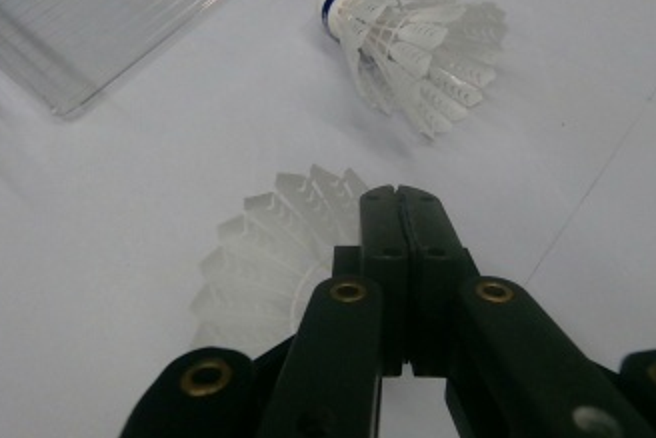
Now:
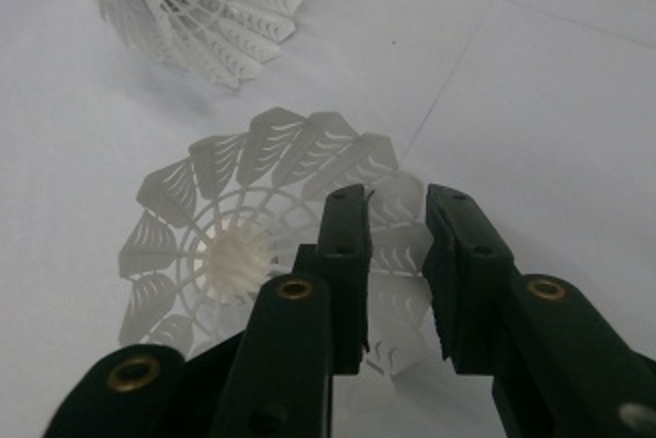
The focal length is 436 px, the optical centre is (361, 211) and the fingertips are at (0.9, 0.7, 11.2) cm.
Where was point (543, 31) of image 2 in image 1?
out of view
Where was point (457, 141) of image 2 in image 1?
[612, 216]
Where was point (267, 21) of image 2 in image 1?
[459, 87]
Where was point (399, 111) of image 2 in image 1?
[565, 182]
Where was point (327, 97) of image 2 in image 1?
[505, 160]
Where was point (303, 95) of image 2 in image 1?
[485, 154]
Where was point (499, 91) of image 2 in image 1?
[650, 180]
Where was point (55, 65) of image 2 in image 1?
[278, 92]
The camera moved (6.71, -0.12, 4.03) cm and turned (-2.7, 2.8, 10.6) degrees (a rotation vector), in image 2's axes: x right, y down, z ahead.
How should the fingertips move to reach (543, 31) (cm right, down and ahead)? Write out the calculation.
Same point in image 1: out of view, so can't triangulate
Depth by eye ≈ 17.6 cm
Right of the camera = (x − centre x) × depth ÷ focal length = (543 − 361) × 17.6 ÷ 436 = 7.3 cm
Down from the camera = (y − centre y) × depth ÷ focal length = (31 − 211) × 17.6 ÷ 436 = -7.3 cm
From the fingertips = (right, down, depth) − fingertips = (7.3, -7.3, 17.6) − (0.9, 0.7, 11.2) = (6.4, -8.0, 6.4) cm
Is that point where the fingertips would close? no
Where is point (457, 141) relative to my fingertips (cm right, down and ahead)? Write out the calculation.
Same point in image 1: (612, 216)
Lens distortion: small
Without the rotation = (612, 216) rotated by (2.7, -2.8, -10.6) degrees = (580, 152)
Disparity in x = 580 − 457 = 123 px
Pixels from centre = 580 − 361 = 219 px
Depth = (focal length × move right − pixels from centre × move ahead) ÷ disparity = (436 × 6.71 − 219 × 4.03) ÷ 123 = (2925.56 − 882.57) ÷ 123 = 2042.99 ÷ 123 = 16.6 cm
Right of the camera = (x − centre x) × depth ÷ focal length = (457 − 361) × 16.6 ÷ 436 = 3.7 cm
Down from the camera = (y − centre y) × depth ÷ focal length = (141 − 211) × 16.6 ÷ 436 = -2.7 cm
From the fingertips = (right, down, depth) − fingertips = (3.7, -2.7, 16.6) − (0.9, 0.7, 11.2) = (2.8, -3.4, 5.4) cm
Is that point where the fingertips would close? no
